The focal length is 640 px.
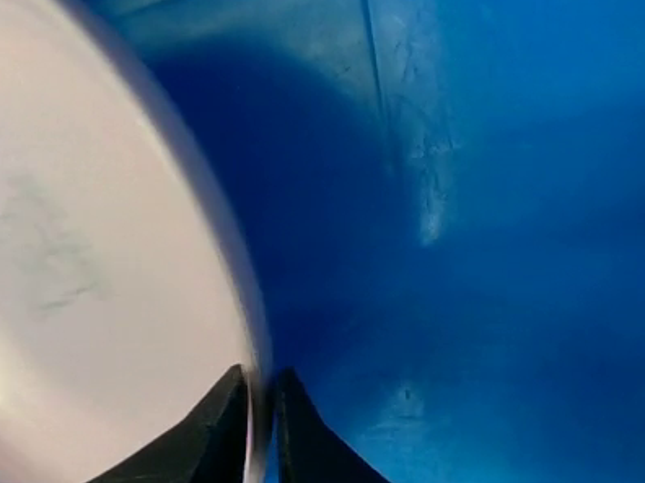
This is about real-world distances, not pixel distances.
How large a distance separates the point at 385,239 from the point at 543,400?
0.225 ft

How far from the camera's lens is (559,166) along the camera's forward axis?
0.186 meters

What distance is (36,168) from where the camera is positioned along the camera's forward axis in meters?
0.162

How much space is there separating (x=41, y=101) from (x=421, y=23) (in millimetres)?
109

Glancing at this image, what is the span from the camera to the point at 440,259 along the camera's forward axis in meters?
0.199

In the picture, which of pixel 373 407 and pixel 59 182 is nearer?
pixel 59 182

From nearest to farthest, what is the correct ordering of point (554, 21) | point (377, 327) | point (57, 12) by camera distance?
point (57, 12) → point (554, 21) → point (377, 327)

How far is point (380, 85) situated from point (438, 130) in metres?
0.023

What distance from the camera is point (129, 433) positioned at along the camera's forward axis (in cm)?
17.7

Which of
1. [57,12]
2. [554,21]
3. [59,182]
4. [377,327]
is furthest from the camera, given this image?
[377,327]

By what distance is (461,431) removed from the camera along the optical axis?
0.203 m

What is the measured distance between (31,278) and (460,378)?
0.132 meters

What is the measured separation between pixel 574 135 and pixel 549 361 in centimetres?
6.6

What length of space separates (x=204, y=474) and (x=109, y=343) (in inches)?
3.80

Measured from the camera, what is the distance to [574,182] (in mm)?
185

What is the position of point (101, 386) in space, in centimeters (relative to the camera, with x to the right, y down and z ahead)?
(-6.3, 4.1, 17.5)

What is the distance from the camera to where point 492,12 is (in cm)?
18.7

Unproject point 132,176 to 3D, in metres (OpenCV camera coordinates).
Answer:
(-0.045, -0.015, 0.151)

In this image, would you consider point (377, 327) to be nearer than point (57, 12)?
No

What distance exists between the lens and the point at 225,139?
0.218 metres

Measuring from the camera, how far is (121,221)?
6.18 inches

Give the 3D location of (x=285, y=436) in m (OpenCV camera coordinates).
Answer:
(-0.006, 0.031, 0.099)

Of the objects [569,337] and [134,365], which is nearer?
[134,365]
